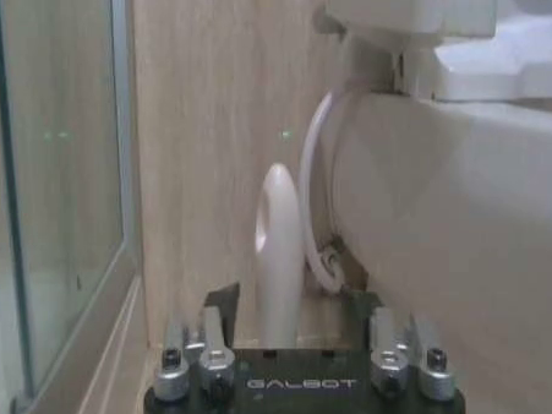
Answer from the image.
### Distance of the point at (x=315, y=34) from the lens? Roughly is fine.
Estimated at 731 millimeters.

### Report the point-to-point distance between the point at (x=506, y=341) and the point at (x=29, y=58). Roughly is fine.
Estimated: 501 millimeters.

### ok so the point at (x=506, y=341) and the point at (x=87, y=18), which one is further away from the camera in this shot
Probably the point at (x=87, y=18).

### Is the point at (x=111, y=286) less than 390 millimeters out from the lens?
Nope

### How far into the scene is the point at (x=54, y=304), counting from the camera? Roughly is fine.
Its depth is about 461 millimeters.

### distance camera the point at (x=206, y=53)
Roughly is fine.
About 709 millimeters.

